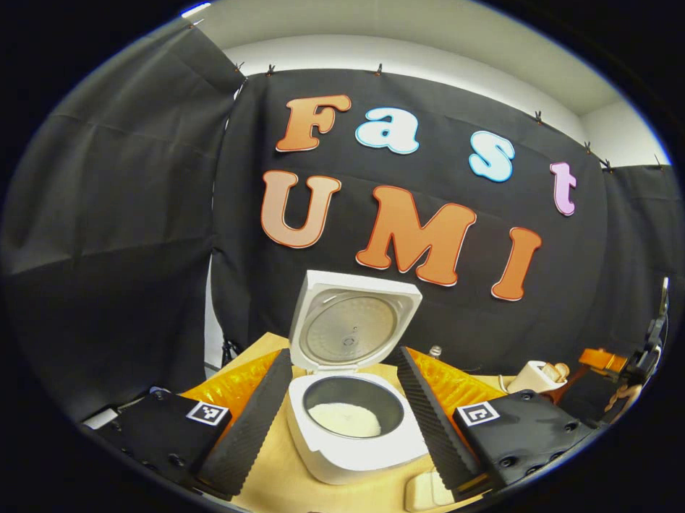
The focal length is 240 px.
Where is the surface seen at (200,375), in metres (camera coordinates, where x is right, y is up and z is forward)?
(-0.769, -0.726, 0.915)

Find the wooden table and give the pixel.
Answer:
(283, 488)

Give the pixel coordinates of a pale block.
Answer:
(428, 491)

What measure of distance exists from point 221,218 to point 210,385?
0.966 metres

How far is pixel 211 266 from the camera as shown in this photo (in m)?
0.929

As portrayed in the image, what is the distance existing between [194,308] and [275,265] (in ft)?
1.531

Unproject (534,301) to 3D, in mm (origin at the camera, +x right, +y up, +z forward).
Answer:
(757, -197, 662)

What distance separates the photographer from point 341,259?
80.5cm

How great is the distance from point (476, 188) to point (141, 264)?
45.22 inches

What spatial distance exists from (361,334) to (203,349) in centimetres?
100.2

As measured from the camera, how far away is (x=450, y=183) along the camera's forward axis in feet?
2.269

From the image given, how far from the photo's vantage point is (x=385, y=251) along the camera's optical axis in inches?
29.95

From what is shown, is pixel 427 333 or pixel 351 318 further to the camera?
pixel 427 333

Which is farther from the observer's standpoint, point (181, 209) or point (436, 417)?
point (181, 209)

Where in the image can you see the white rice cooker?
(353, 437)

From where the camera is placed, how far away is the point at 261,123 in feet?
2.740

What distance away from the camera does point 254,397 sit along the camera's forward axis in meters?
0.083

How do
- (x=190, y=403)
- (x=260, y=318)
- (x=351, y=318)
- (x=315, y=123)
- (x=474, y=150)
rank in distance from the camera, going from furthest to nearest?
(x=260, y=318) → (x=315, y=123) → (x=474, y=150) → (x=351, y=318) → (x=190, y=403)

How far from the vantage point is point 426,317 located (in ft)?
2.481

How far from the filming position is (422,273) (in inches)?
29.09
